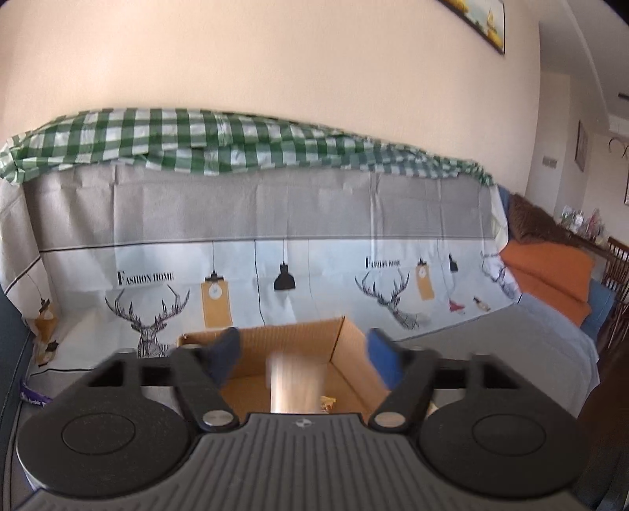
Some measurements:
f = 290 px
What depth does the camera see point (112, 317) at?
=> 517 mm
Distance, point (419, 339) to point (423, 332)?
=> 42 mm
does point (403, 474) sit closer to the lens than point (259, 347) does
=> yes
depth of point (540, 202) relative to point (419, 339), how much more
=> 1548 mm
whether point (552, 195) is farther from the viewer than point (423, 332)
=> yes
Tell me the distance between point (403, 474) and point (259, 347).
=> 419 mm
